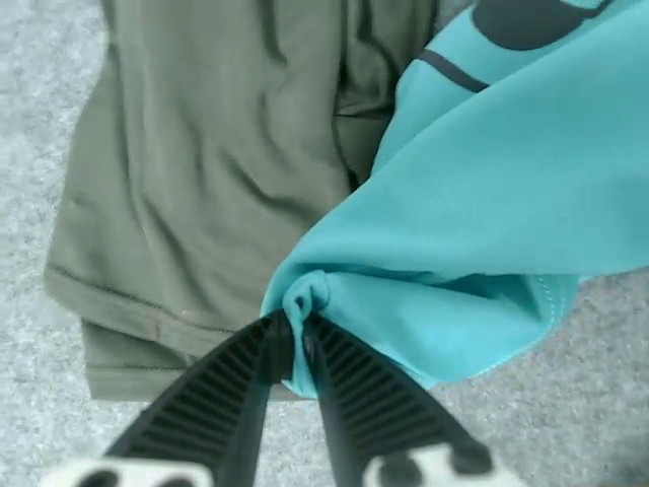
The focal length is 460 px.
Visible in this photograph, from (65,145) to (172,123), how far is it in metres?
0.066

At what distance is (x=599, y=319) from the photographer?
0.195 m

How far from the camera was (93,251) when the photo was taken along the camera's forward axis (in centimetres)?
21.8

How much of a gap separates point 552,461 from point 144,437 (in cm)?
19.7

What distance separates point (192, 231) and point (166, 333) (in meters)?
0.054

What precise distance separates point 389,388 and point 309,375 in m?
0.033

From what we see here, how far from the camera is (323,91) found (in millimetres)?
172

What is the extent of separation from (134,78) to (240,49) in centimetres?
4.7

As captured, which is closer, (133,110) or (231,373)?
(231,373)

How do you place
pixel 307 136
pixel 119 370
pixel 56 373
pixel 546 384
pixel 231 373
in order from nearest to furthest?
pixel 231 373 → pixel 307 136 → pixel 546 384 → pixel 119 370 → pixel 56 373

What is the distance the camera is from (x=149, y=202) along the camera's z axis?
207 mm

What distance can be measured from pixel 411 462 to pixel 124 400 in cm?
19.5

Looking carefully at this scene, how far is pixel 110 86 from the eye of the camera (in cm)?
19.8

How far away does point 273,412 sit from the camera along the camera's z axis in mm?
232

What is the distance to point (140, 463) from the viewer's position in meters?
0.075

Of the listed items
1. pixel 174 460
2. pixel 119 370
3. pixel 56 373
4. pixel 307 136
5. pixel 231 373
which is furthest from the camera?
pixel 56 373

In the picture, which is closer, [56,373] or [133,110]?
[133,110]

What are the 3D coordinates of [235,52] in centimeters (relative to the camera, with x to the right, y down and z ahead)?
(-3.4, -7.4, 17.7)

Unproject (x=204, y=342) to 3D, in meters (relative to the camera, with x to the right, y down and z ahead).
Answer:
(-0.058, 0.047, 0.221)

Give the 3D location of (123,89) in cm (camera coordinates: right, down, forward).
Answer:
(-8.4, -6.5, 19.3)

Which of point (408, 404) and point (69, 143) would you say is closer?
point (408, 404)

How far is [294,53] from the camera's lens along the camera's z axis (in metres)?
0.176

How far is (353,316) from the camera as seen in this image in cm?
13.2
